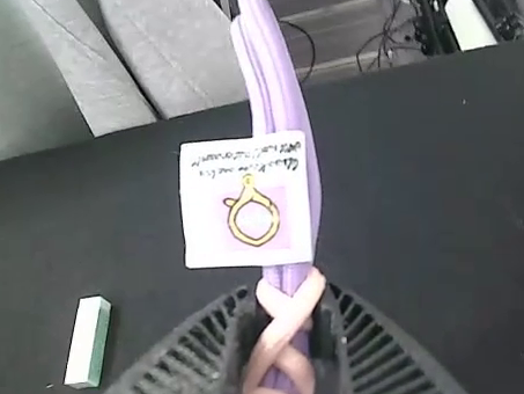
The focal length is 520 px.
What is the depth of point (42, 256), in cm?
42.2
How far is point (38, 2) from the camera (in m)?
0.438
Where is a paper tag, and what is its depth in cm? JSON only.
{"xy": [242, 187], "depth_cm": 12.3}
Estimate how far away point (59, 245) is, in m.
0.423
